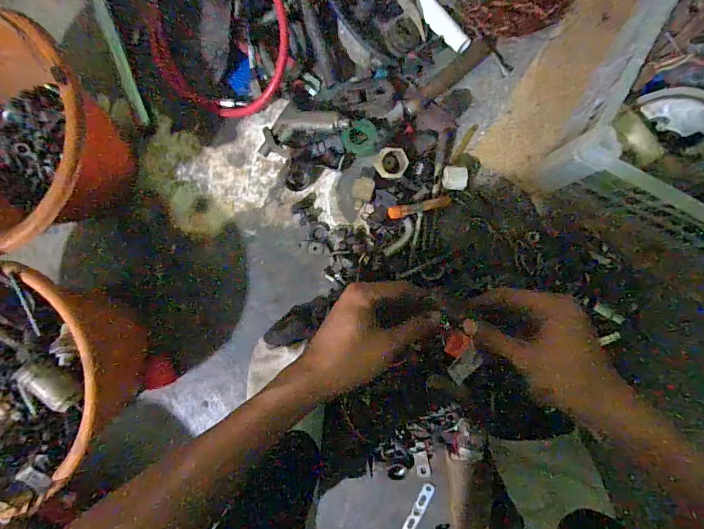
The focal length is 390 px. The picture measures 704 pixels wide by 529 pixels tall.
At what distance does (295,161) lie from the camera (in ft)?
1.57

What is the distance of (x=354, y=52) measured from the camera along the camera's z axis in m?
0.47

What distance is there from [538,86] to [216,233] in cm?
44.2

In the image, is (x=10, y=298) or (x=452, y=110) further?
(x=452, y=110)

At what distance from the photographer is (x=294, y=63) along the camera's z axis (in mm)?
475

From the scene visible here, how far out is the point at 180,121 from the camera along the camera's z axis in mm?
506

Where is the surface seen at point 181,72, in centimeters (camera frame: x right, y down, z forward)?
(-22.1, -24.8, 48.8)

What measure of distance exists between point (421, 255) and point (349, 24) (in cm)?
29.5

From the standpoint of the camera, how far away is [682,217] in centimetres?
39.5

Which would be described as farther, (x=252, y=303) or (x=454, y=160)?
(x=252, y=303)

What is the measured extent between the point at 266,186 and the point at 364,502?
0.42 meters

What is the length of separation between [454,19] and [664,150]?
0.27 meters

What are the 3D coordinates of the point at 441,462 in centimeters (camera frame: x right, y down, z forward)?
(10.5, 23.3, 47.9)

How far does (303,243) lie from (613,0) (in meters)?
0.46

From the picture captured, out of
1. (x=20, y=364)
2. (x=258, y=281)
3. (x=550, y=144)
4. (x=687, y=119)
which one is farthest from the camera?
(x=258, y=281)

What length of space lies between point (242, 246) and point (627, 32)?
52.3cm

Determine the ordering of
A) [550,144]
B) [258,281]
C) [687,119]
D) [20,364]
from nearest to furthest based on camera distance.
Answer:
[687,119]
[20,364]
[550,144]
[258,281]

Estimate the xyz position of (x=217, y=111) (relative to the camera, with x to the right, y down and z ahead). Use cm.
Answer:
(-17.4, -19.7, 49.1)

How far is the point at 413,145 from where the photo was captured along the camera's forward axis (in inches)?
18.12

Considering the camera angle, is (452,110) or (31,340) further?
(452,110)

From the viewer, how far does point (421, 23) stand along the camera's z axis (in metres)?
0.46

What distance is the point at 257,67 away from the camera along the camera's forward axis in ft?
1.54

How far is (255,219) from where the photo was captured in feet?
1.68
